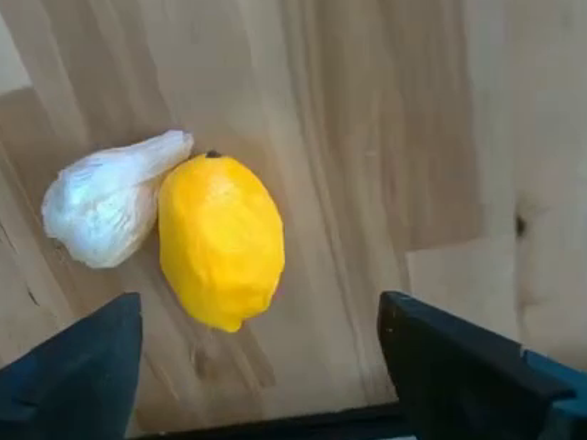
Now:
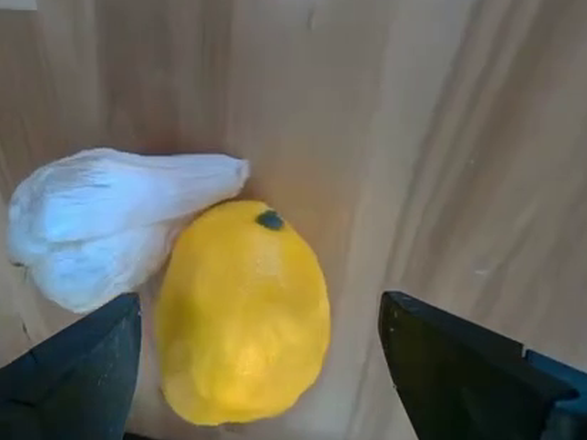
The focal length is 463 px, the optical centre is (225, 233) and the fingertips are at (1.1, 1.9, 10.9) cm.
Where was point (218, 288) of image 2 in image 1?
[192, 201]
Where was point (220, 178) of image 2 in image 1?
[174, 145]
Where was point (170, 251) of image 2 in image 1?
[156, 204]
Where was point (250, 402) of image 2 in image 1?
[240, 277]
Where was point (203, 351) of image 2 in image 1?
[193, 245]
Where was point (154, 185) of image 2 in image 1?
[132, 158]
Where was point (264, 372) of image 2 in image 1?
[241, 246]
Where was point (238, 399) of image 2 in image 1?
[230, 276]
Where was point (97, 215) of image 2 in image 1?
[101, 182]
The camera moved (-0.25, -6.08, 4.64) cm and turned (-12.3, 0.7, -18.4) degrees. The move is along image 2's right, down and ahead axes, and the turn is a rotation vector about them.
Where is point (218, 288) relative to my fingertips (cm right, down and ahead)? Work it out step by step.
Match in image 1: (192, 201)
Lens distortion: small
Without the rotation = (192, 201) rotated by (12.3, -0.7, 18.4) degrees = (214, 89)
Disparity in y = 89 - 288 = -199 px
Pixels from centre = 89 - 233 = -144 px
Depth = (focal length * move down - pixels from centre * move ahead) / disparity = (463 * (-6.08) - (-144) * 4.64) / (-199) = (-2815.04 - (-668.16)) / (-199) = -2146.88 / (-199) = 10.8 cm
Right of the camera = (x - centre x) * depth / focal length = (218 - 225) * 10.8 / 463 = -0.2 cm
Down from the camera = (y - centre y) * depth / focal length = (288 - 233) * 10.8 / 463 = 1.3 cm
From the fingertips = (right, down, depth) - fingertips = (-0.2, 1.3, 10.8) - (1.1, 1.9, 10.9) = (-1.3, -0.6, -0.1) cm
Would closing now pinch that exact spot? yes
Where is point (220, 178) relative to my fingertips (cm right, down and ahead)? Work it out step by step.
Match in image 1: (174, 145)
Lens distortion: small
Without the rotation = (174, 145) rotated by (12.3, -0.7, 18.4) degrees = (214, 24)
Disparity in y = 24 - 178 = -154 px
Pixels from centre = 24 - 233 = -209 px
Depth = (focal length * move down - pixels from centre * move ahead) / disparity = (463 * (-6.08) - (-209) * 4.64) / (-154) = (-2815.04 - (-969.76)) / (-154) = -1845.28 / (-154) = 12.0 cm
Right of the camera = (x - centre x) * depth / focal length = (220 - 225) * 12.0 / 463 = -0.1 cm
Down from the camera = (y - centre y) * depth / focal length = (178 - 233) * 12.0 / 463 = -1.4 cm
From the fingertips = (right, down, depth) - fingertips = (-0.1, -1.4, 12.0) - (1.1, 1.9, 10.9) = (-1.2, -3.3, 1.1) cm
Would closing now pinch that exact spot? no
